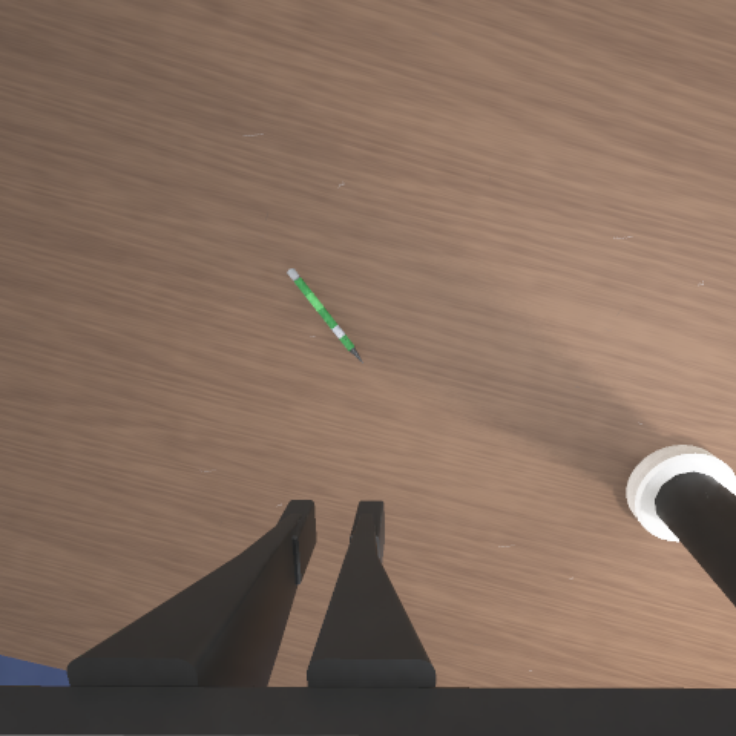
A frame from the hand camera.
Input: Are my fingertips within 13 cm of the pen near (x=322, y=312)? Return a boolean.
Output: false
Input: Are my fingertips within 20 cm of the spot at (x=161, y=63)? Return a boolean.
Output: false
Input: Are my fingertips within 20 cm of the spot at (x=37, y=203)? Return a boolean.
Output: false
